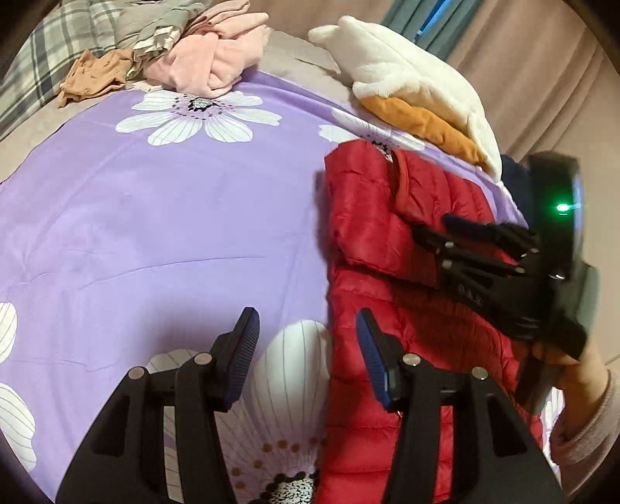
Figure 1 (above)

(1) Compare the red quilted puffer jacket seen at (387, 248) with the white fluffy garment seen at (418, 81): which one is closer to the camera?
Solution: It looks like the red quilted puffer jacket is nearer.
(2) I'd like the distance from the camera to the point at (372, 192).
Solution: The point at (372, 192) sits about 22.1 centimeters away.
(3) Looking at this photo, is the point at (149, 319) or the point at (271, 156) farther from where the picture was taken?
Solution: That's the point at (271, 156).
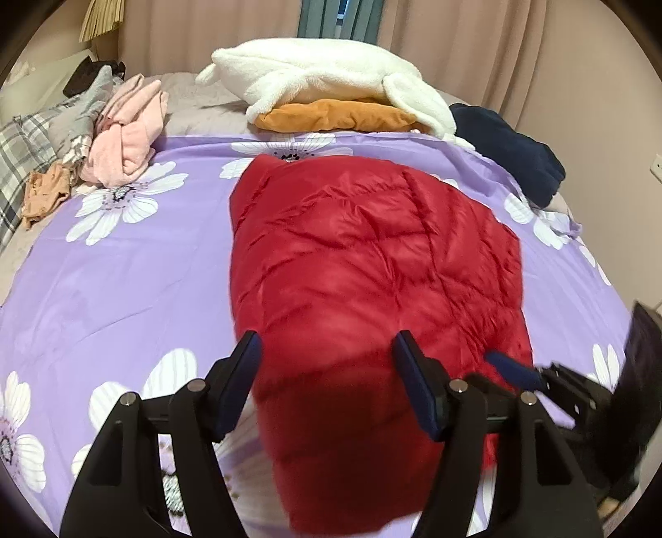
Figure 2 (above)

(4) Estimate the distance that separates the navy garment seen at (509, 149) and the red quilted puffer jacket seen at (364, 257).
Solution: They're about 54.9 centimeters apart.
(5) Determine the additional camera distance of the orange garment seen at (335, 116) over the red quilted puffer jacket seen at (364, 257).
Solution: Looks like 25.7 centimeters.
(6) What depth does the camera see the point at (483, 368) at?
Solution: The depth is 15.7 centimeters.
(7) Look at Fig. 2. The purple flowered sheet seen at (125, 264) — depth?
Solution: Its depth is about 24.7 centimeters.
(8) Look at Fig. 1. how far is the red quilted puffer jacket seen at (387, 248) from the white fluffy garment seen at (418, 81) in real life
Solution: That's roughly 43.5 centimeters.
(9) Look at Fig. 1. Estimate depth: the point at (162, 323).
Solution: It's roughly 14.1 centimeters from the lens.
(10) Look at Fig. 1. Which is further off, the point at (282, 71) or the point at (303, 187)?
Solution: The point at (282, 71) is further away.
